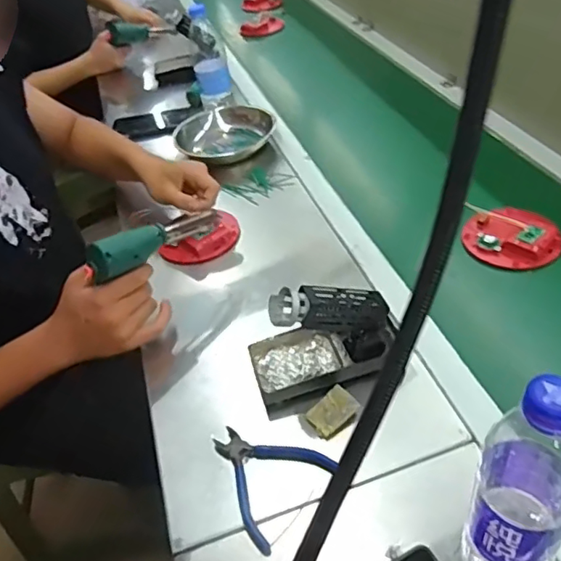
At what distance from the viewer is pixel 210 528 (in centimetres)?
50.1

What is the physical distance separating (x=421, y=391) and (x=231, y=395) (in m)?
0.211

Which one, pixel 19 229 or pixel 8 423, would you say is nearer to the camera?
pixel 19 229

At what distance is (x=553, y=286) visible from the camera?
0.914 m

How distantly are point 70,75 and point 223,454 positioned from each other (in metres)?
1.146

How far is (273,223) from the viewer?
85.8cm

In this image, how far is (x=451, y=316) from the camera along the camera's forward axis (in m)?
1.029

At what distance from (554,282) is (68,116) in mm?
881

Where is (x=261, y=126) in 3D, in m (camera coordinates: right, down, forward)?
(-0.036, -0.298, 1.059)

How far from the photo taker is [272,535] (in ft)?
1.593

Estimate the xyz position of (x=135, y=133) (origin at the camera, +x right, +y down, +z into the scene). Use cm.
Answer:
(-29.8, -30.3, 112.4)

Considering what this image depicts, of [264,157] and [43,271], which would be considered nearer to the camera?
[43,271]

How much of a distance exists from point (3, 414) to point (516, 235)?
2.613 ft

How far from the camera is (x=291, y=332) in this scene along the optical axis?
2.073 ft

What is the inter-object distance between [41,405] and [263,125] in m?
0.638

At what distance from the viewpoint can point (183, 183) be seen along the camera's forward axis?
81.1cm

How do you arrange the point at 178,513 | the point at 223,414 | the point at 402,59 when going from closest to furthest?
1. the point at 178,513
2. the point at 223,414
3. the point at 402,59

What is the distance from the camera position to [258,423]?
58.5 centimetres

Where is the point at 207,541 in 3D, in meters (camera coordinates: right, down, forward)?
(-0.066, 0.234, 0.488)

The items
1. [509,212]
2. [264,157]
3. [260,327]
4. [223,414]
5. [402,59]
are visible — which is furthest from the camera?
[402,59]

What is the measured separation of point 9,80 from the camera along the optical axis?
827 mm

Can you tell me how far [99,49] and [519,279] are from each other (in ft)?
3.660

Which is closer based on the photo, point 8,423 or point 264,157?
point 8,423
